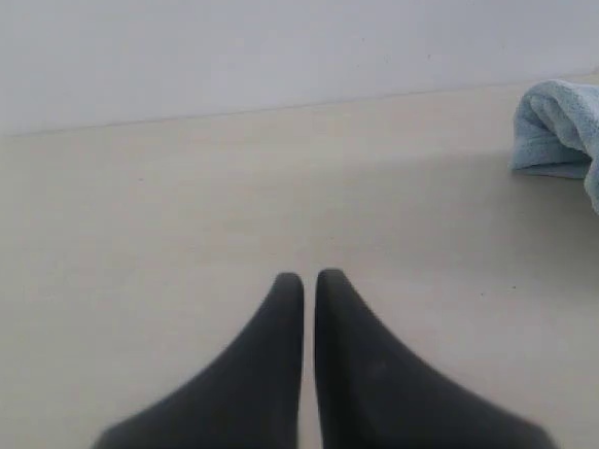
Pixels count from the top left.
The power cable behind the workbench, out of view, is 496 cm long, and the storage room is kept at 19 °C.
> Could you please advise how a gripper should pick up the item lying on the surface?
Gently pinch a raised fold.
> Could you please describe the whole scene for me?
A light blue cloth that looks like a towel lies at the right edge of a pale, mostly empty surface. A plain whitish wall or backdrop runs across the top, and the two dark fingers of the gripper reach in from the bottom.
> Which is nearer to us in this shot, the surface at (x=91, y=234) or the surface at (x=24, y=417)?
the surface at (x=24, y=417)
> I need to know if the towel at (x=588, y=142) is closer than 15 cm to the camera. Answer yes or no.
no
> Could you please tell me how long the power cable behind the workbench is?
The power cable is 496 cm long.
> Would you say the surface at (x=154, y=58) sits under 30 cm away from the camera? Answer yes or no.
no
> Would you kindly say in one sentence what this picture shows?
The picture shows a gripper's dark fingers over a nearly bare, pale surface with a folded light blue cloth partly in view on the right.
